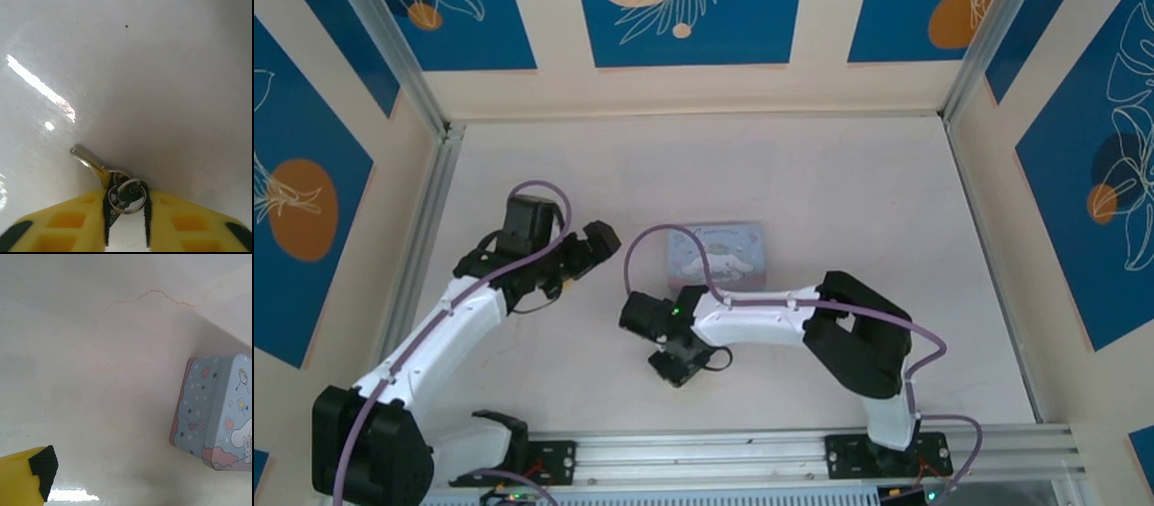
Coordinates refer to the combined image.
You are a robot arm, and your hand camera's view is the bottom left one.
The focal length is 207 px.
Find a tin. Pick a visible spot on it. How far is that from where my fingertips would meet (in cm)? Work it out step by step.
Where the fingertips would meet: pixel (157, 456), depth ≈ 9.4 cm
Tin: pixel (237, 416), depth ≈ 22.8 cm
Forward = object depth − fingertip depth = 22.8 − 9.4 = 13.4 cm
Right of the fingertips ≈ 9.1 cm
Down from the fingertips ≈ 0.6 cm
Distance = √(forward² + right² + down²) = √(13.4² + 9.1² + 0.6²) = 16.2 cm
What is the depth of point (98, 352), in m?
0.215
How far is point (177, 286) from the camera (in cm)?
26.7
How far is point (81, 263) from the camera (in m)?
0.201
